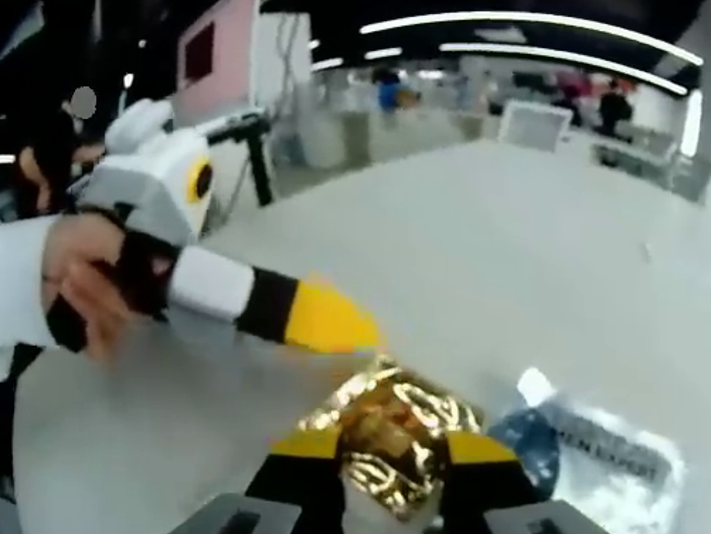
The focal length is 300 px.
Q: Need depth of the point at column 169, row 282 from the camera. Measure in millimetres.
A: Depth: 104 mm.
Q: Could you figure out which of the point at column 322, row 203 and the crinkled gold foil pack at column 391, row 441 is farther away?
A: Probably the point at column 322, row 203.
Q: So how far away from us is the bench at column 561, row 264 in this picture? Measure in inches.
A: Somewhere near 8.4 in.
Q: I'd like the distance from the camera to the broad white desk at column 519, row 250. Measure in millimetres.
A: The broad white desk at column 519, row 250 sits about 239 mm away.
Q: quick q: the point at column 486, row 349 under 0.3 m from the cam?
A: yes
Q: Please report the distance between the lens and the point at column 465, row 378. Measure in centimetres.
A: I'd say 13.7 cm.
